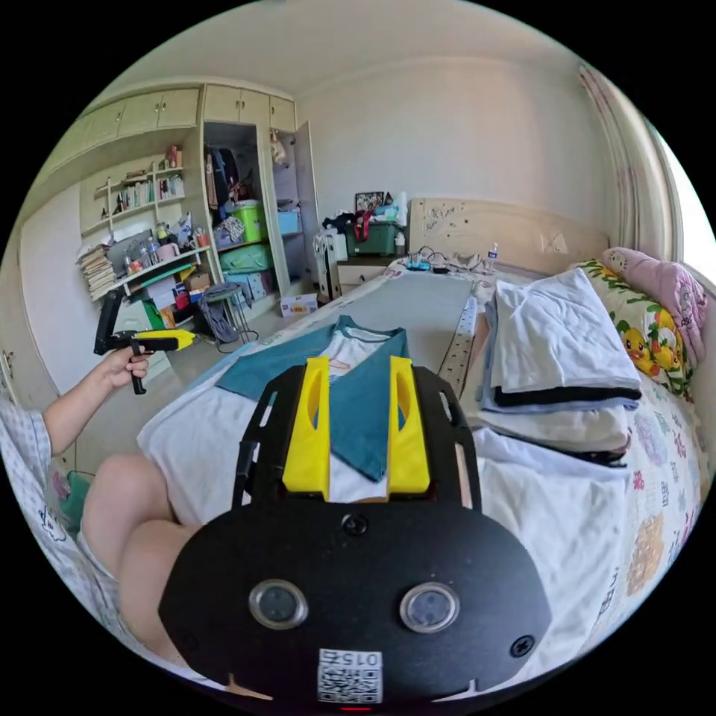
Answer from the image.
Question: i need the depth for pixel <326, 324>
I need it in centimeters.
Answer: 86.9

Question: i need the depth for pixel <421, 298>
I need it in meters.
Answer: 1.089

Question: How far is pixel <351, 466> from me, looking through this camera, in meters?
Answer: 0.346

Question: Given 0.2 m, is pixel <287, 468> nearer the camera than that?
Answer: Yep

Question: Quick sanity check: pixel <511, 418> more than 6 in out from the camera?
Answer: Yep

